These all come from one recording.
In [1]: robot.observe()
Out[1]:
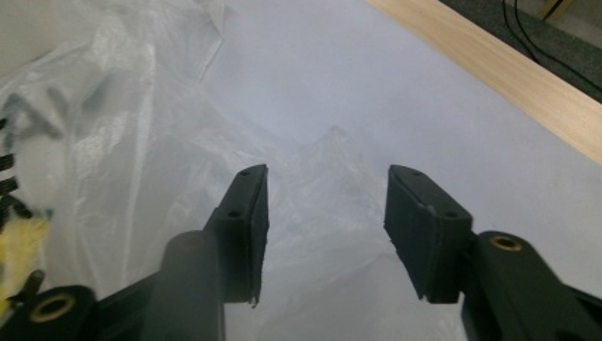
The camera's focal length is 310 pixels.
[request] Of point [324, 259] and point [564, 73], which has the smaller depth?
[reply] Pretty sure it's point [324, 259].
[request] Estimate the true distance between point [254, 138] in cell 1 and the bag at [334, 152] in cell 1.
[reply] 5.8 centimetres
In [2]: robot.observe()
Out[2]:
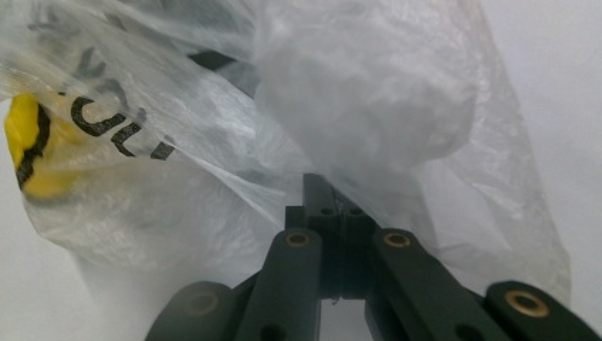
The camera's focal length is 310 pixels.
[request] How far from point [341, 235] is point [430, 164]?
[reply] Roughly 9.7 centimetres.
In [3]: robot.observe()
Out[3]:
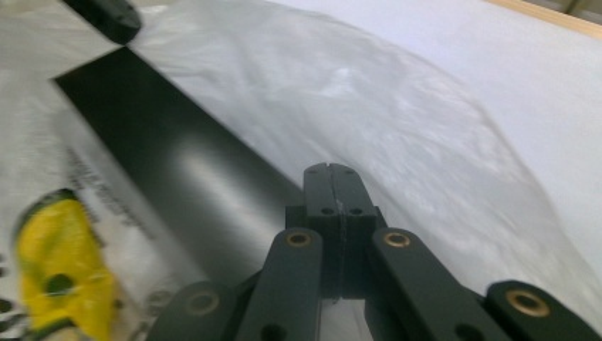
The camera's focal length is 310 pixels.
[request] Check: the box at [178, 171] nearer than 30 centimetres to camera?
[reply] yep
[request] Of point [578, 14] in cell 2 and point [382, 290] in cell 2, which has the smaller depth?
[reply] Going with point [382, 290] in cell 2.
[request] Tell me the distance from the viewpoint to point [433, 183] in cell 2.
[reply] Close to 15.2 centimetres.
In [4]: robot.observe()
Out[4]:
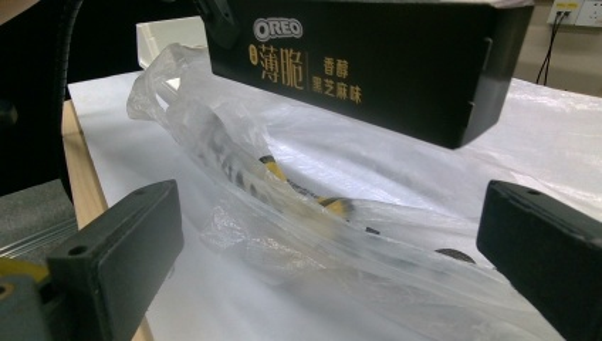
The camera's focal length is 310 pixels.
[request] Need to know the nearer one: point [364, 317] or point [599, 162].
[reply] Should be point [364, 317].
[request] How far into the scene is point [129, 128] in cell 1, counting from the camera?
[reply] Point [129, 128] in cell 1 sits about 23.0 centimetres away.
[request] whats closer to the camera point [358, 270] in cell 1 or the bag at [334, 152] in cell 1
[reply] Should be point [358, 270] in cell 1.
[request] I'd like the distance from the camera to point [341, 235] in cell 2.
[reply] Around 8.1 centimetres.
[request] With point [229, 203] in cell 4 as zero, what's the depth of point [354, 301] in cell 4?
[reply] -6.7 centimetres, approximately.
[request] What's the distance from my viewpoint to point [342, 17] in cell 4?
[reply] Somewhere near 14.3 centimetres.
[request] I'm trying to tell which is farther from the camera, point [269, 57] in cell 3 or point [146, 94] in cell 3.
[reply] That's point [269, 57] in cell 3.
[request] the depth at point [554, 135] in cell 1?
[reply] That's 21.5 centimetres.
